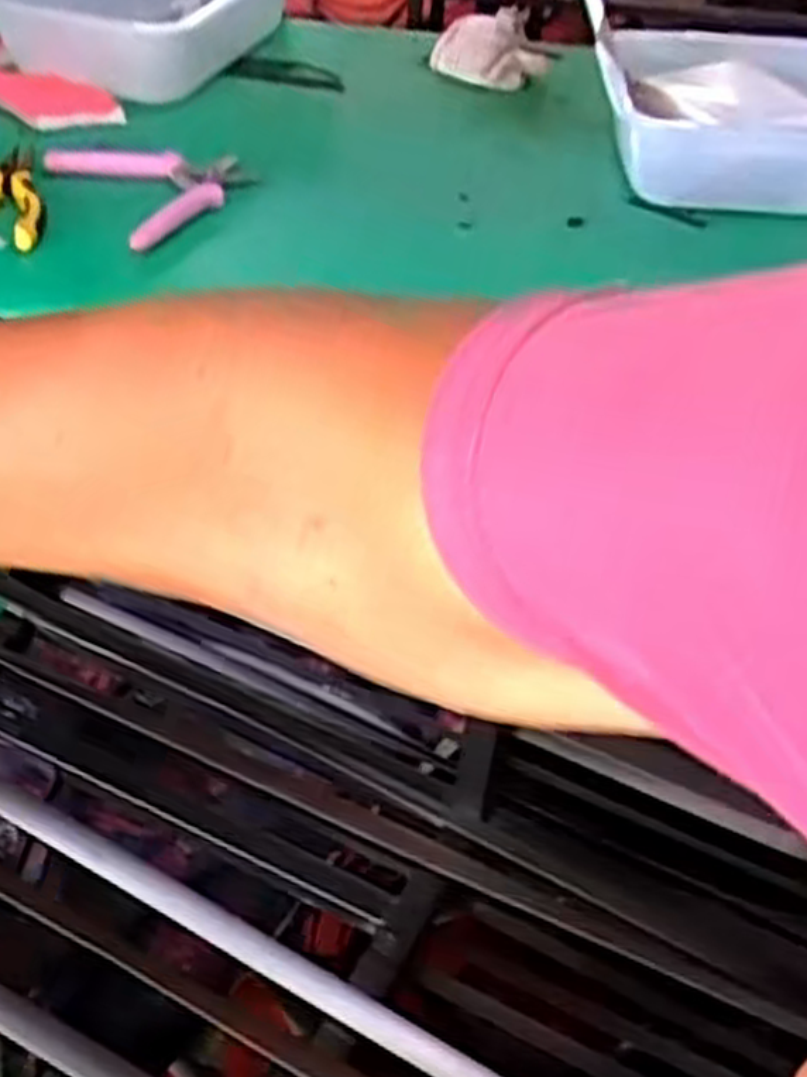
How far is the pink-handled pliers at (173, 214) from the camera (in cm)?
78.7
